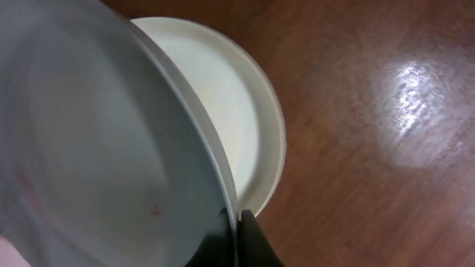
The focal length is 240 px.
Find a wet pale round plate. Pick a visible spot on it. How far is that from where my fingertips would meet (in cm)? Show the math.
Where the fingertips would meet: at (234, 221), depth ~ 9.5 cm
Wet pale round plate: at (223, 73), depth ~ 19.5 cm
Forward = object depth - fingertip depth = 19.5 - 9.5 = 10.0 cm
Right of the fingertips ~ -0.9 cm
Down from the fingertips ~ -8.2 cm
Total distance = sqrt(forward**2 + right**2 + down**2) = sqrt(10.0**2 + (-0.9)**2 + (-8.2)**2) = 13.0 cm
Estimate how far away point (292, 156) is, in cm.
20.7
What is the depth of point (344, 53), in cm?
19.1
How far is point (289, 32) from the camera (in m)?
0.189
